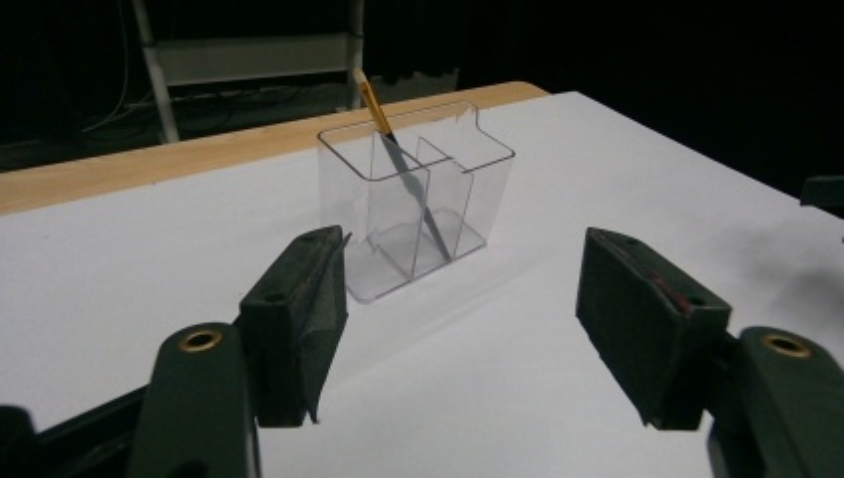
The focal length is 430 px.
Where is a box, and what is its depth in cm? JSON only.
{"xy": [419, 204], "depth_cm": 26.7}
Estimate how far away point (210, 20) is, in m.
1.543
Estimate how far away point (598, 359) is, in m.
0.287
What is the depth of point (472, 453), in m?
0.228
